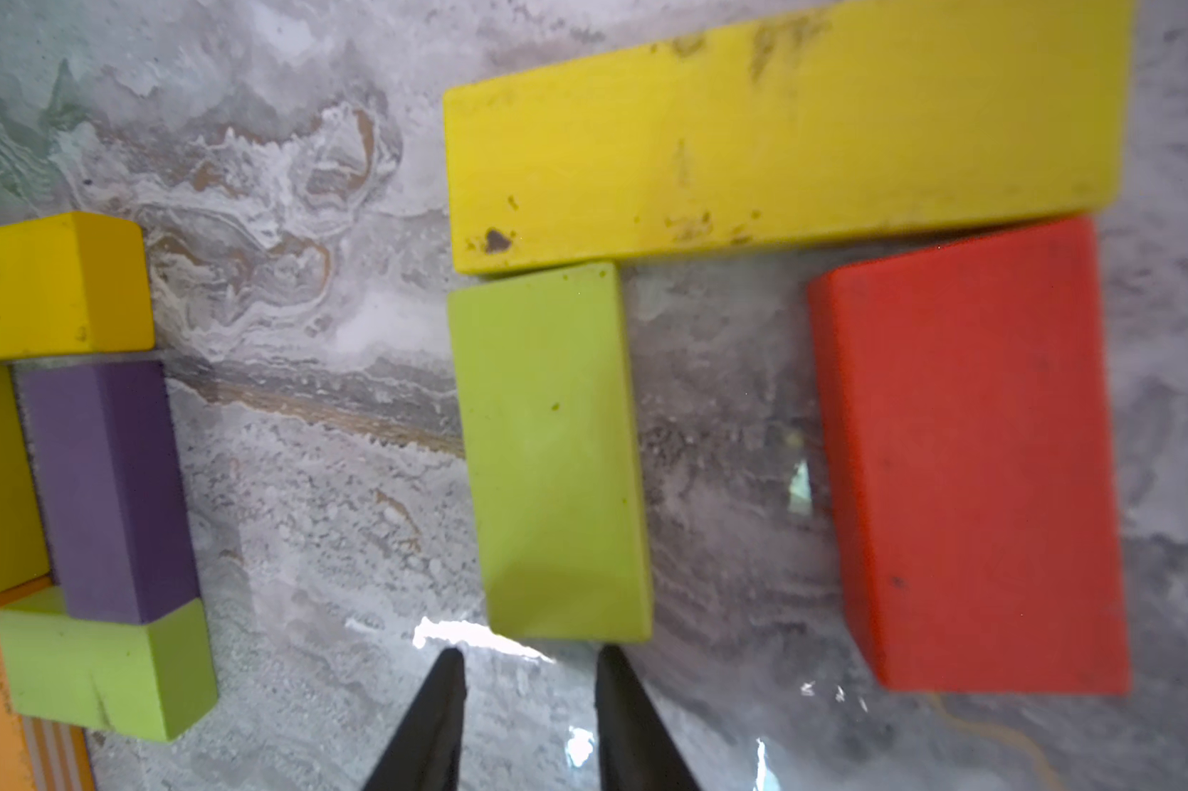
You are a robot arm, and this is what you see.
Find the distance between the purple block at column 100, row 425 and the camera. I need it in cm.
11.2 cm.

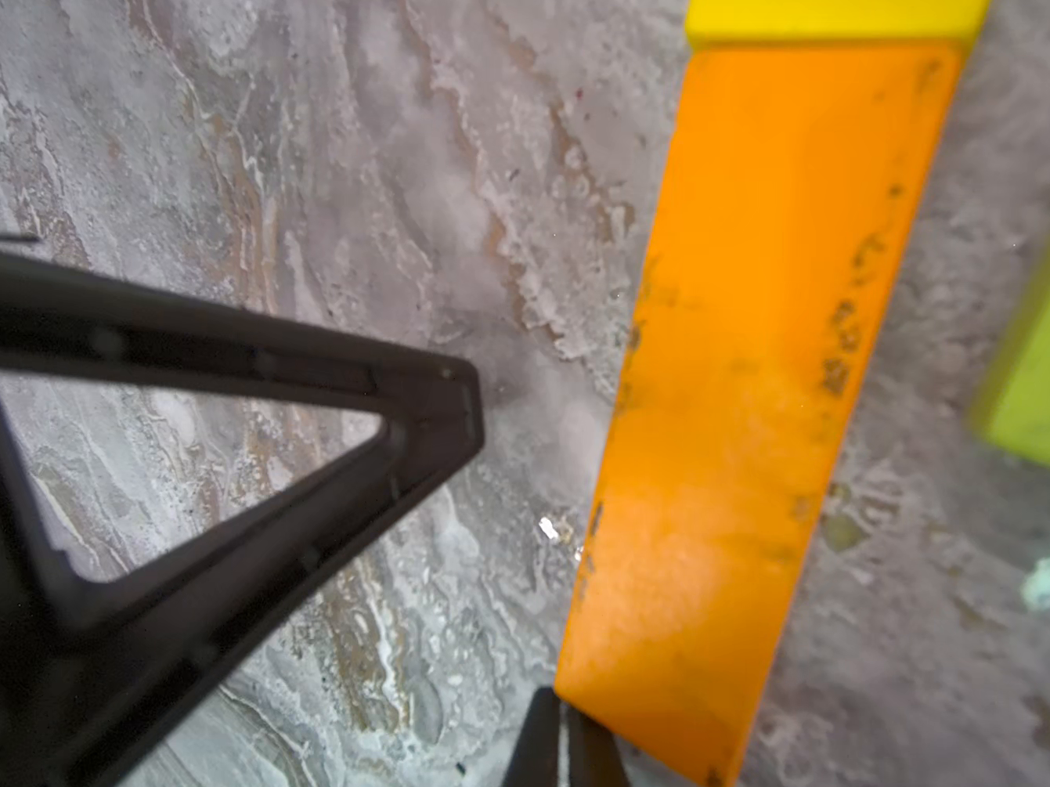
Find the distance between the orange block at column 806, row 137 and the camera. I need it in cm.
5.8 cm.

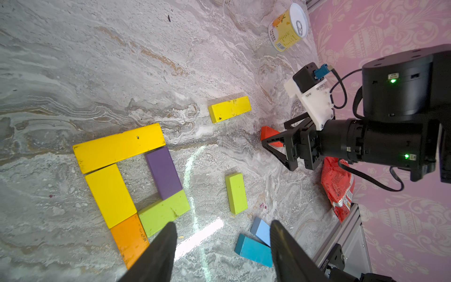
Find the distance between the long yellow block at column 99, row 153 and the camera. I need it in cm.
17.4 cm.

